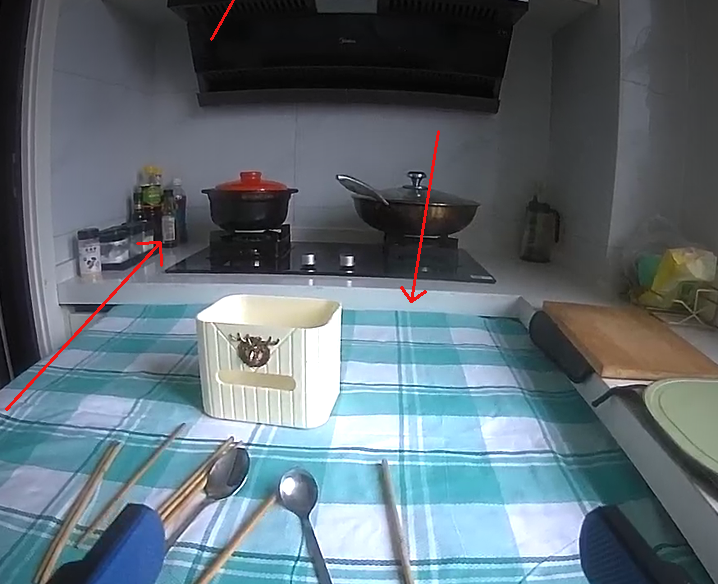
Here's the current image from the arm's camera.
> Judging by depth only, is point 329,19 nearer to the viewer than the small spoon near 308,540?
Nope
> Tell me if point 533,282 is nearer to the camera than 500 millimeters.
Nope
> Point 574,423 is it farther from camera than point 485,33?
Nope
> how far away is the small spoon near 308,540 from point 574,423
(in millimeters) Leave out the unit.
390
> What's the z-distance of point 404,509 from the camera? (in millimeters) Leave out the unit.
439
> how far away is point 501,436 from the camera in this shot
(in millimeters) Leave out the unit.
571
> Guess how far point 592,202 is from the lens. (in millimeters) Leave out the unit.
1148
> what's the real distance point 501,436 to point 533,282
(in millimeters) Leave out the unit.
658
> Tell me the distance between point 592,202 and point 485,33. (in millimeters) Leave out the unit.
551
